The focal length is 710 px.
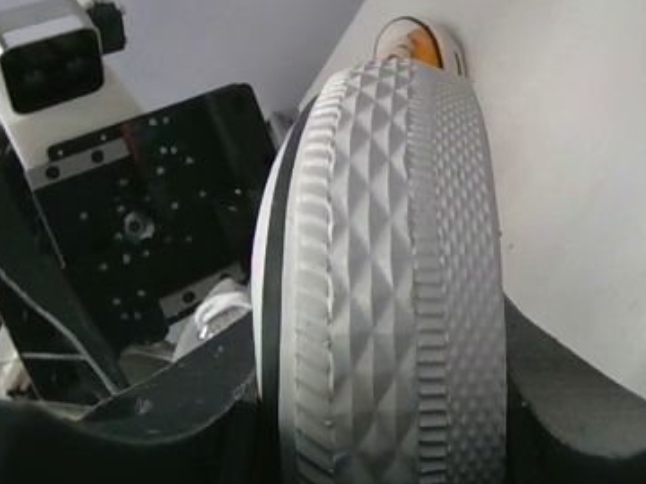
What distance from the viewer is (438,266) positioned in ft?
0.25

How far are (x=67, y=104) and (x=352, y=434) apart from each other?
0.28 metres

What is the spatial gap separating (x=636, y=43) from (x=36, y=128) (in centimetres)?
35.3

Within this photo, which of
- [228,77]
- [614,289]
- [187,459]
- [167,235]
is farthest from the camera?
[228,77]

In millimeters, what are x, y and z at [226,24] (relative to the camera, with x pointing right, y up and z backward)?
(-118, 270, -867)

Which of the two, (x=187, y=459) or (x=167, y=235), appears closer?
(x=187, y=459)

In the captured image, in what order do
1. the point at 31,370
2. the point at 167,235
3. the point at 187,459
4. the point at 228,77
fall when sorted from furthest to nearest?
the point at 228,77 → the point at 167,235 → the point at 31,370 → the point at 187,459

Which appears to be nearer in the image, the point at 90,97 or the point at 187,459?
the point at 187,459

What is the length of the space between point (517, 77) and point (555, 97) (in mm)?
52

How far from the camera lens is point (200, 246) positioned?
34.1 cm

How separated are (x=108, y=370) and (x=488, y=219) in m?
0.21

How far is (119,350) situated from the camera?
1.088 ft

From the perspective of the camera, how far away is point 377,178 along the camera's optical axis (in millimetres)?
81

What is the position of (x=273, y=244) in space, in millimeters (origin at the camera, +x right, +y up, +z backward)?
(-6, 0, -85)

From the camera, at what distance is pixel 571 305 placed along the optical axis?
0.41 meters

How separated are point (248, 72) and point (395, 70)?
84.2 cm

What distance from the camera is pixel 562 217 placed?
437mm

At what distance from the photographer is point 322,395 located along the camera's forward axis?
0.07 meters

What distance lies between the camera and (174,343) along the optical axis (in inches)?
13.39

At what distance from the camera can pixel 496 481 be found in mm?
72

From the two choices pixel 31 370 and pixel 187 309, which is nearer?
pixel 31 370

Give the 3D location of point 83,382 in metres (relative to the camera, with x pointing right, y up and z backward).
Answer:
(-0.096, -0.056, -0.303)
